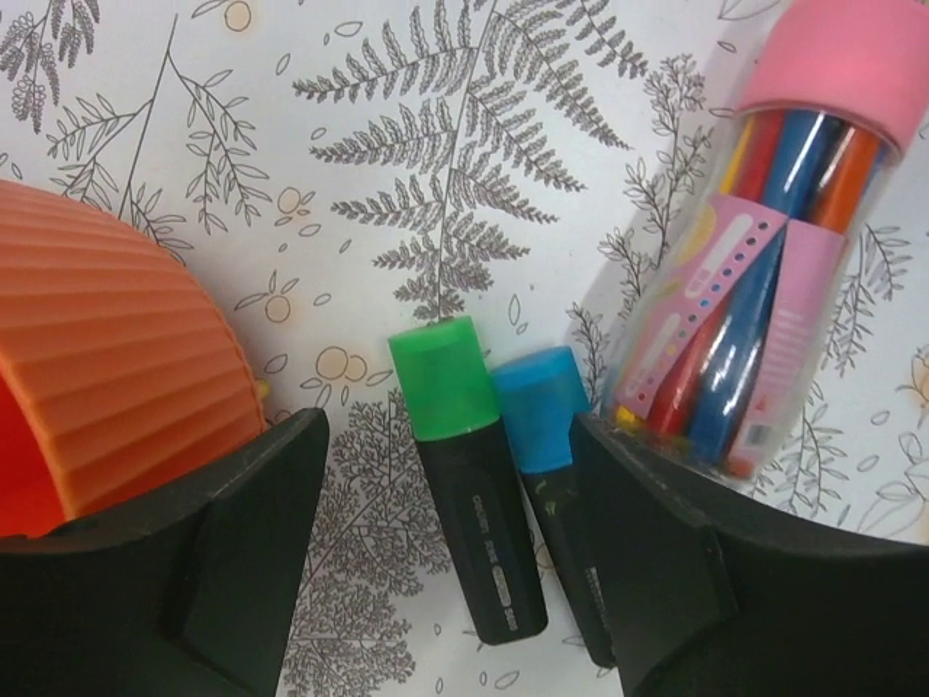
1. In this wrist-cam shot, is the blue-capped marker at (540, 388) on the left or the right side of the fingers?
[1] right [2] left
[1]
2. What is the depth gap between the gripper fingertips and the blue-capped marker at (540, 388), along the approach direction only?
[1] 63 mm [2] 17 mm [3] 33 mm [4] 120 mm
[2]
